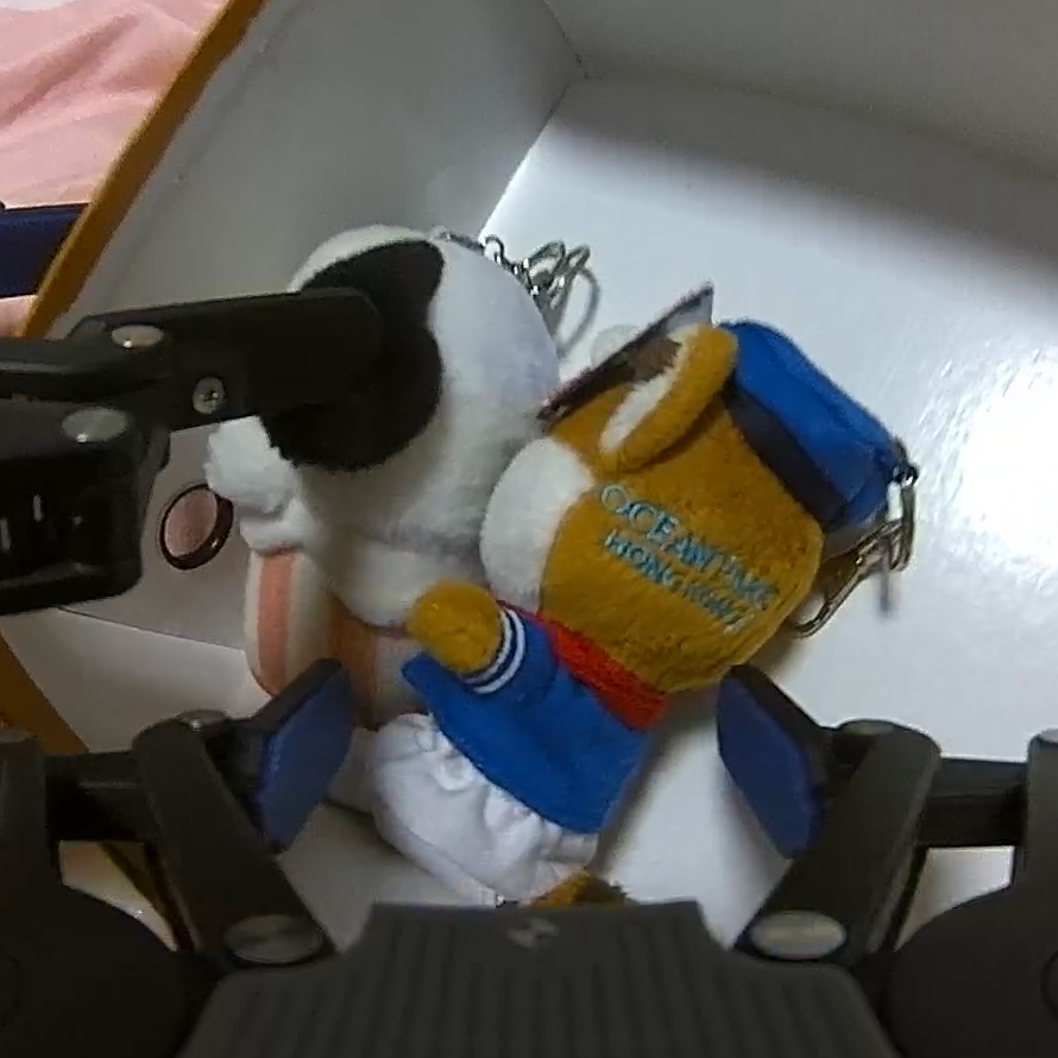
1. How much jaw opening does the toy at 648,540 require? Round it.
Approximately 5 centimeters.
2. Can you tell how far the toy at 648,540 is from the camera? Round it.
Approximately 14 centimeters.
